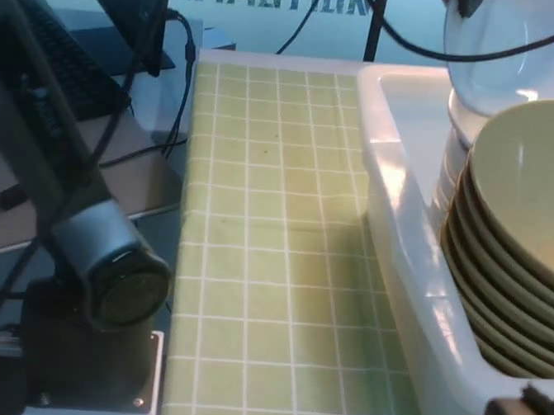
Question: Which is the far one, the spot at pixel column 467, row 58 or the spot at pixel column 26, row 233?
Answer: the spot at pixel column 26, row 233

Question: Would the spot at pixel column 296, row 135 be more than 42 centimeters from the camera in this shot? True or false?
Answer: true

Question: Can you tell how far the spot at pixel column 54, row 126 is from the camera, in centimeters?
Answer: 43.2 centimeters

